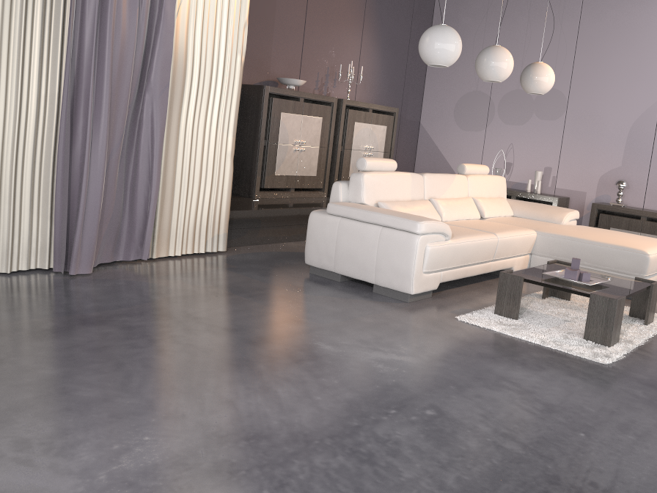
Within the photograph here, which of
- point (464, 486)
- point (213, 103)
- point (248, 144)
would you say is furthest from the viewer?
point (248, 144)

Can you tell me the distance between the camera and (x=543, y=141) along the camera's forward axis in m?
7.74

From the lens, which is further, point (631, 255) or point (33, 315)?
point (631, 255)

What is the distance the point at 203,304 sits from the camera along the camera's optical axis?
363 centimetres

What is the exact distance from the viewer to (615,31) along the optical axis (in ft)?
23.3

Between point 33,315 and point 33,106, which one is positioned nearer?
point 33,315

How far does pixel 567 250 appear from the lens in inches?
206

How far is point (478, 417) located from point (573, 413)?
438mm

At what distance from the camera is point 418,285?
4.13m

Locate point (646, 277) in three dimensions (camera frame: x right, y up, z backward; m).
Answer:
(2.44, -0.24, -4.99)

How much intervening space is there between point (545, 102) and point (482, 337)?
16.4ft

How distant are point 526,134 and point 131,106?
17.4 feet

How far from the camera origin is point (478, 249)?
4621 mm

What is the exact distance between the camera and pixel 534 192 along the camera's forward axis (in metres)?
7.66

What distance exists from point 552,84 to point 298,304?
3445 mm

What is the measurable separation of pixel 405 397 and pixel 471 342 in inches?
37.3

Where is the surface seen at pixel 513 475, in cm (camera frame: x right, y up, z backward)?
(59, -73, -213)

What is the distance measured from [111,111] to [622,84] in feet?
18.7

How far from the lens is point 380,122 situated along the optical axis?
7468mm

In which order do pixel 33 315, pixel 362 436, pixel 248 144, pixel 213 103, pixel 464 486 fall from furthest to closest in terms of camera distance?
1. pixel 248 144
2. pixel 213 103
3. pixel 33 315
4. pixel 362 436
5. pixel 464 486

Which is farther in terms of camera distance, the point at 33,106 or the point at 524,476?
the point at 33,106

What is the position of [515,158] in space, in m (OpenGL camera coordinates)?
(2.32, 1.10, -7.99)

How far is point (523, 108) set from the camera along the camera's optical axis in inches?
310
